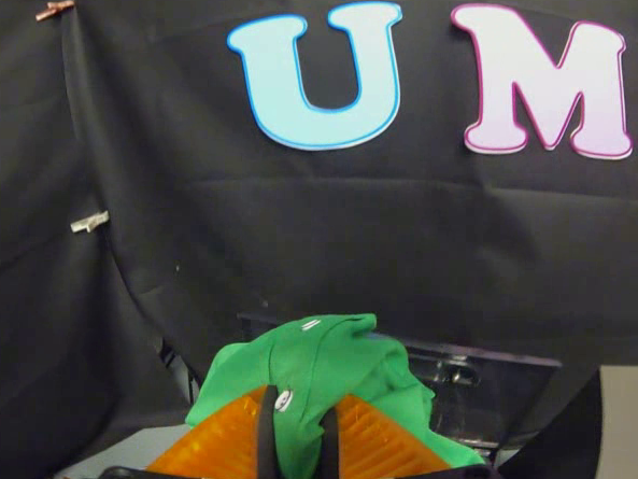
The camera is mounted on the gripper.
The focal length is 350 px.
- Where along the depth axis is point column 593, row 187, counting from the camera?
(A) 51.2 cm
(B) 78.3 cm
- A
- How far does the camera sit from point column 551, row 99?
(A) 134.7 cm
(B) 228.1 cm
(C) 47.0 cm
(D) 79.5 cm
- C
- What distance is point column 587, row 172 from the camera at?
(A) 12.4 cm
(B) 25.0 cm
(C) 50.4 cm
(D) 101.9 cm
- C
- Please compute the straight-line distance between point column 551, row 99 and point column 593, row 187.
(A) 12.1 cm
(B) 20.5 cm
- B
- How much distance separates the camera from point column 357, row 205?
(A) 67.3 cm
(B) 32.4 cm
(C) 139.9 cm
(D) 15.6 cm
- A
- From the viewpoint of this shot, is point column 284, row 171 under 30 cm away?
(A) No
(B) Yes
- A
